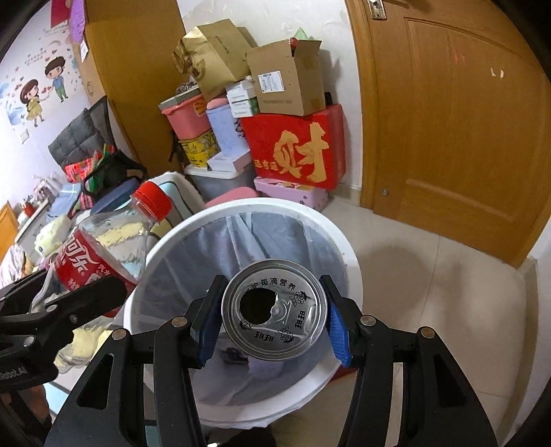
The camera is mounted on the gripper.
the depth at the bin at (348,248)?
I'd estimate 172 mm.

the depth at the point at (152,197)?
I'd estimate 122 mm.

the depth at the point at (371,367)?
I'd estimate 49 mm.

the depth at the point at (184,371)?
I'd estimate 51 mm.

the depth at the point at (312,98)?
I'd estimate 580 mm.

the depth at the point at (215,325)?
I'd estimate 84 mm.

